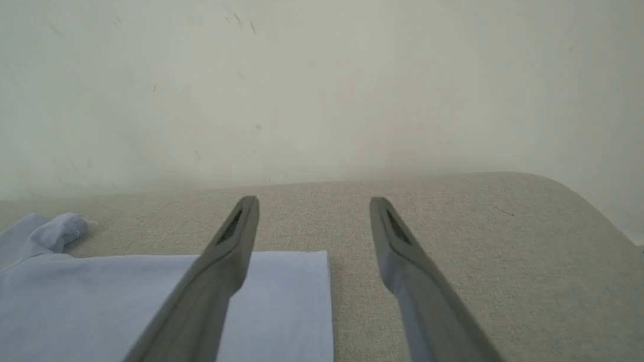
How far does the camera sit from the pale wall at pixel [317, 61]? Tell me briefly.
Estimated at 16.6 inches.
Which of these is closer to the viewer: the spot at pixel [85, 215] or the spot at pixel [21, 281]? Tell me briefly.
The spot at pixel [21, 281] is closer.
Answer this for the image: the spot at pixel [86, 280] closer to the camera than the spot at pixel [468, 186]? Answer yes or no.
yes
